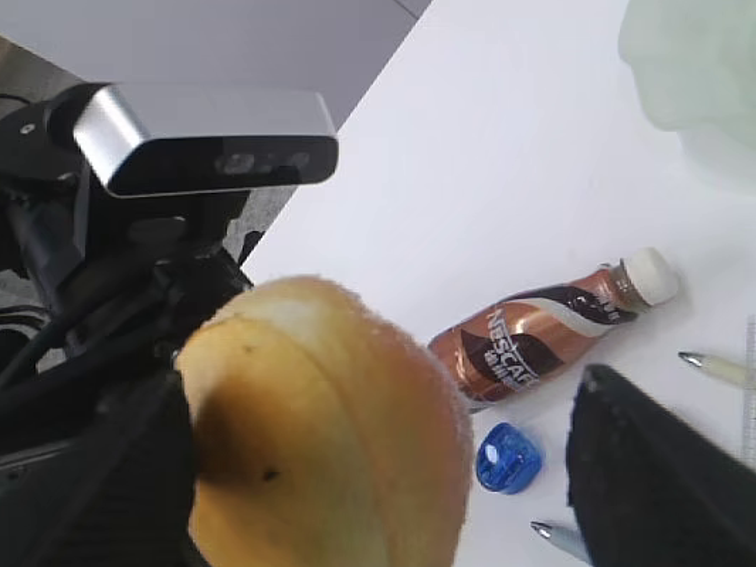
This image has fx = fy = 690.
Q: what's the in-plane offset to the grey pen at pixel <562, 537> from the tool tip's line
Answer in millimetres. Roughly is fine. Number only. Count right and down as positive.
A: (+112, +257)
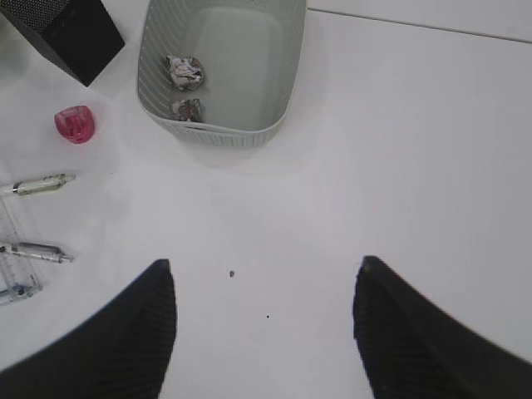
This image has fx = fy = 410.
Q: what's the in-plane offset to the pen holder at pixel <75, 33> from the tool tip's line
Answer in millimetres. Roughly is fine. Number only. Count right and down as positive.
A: (-184, -39)
